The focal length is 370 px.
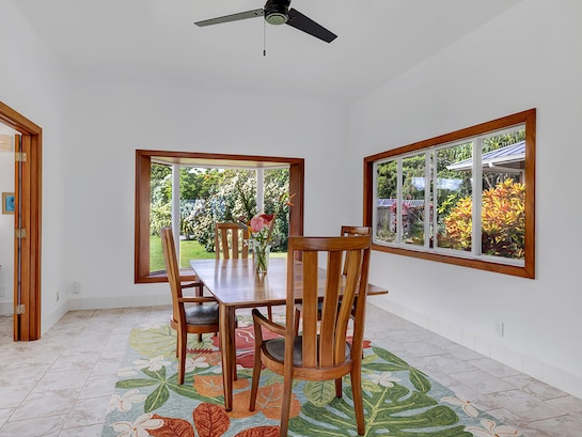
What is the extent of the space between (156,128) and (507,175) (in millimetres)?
3953

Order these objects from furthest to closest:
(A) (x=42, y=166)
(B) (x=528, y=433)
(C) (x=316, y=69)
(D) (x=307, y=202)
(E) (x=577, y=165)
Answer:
1. (D) (x=307, y=202)
2. (C) (x=316, y=69)
3. (A) (x=42, y=166)
4. (E) (x=577, y=165)
5. (B) (x=528, y=433)

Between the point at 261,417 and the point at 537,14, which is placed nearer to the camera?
the point at 261,417

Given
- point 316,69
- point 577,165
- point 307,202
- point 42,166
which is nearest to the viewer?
point 577,165

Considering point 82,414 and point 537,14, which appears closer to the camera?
point 82,414

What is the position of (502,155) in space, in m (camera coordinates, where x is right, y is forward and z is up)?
(1.84, 3.32, 0.55)

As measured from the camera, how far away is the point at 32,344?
3293 millimetres

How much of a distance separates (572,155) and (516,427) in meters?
1.82

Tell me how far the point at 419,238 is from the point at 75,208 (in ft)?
13.6

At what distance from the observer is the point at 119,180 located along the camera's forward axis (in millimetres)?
4589

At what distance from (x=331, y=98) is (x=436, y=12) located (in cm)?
237

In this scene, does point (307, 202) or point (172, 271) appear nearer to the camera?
point (172, 271)

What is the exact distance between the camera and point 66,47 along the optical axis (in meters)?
3.60

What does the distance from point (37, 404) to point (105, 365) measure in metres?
0.62

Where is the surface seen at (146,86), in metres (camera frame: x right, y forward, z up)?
(-1.85, 4.65, 1.69)

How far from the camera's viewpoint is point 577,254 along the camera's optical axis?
2.60 metres

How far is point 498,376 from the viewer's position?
9.42 feet

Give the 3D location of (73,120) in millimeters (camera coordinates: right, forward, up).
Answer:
(-2675, 4425, 1205)

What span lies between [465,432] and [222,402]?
1.42 meters

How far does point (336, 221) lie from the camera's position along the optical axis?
554 cm

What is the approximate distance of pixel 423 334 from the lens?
3803 mm

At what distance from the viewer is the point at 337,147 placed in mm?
5544

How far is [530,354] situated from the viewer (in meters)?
2.91
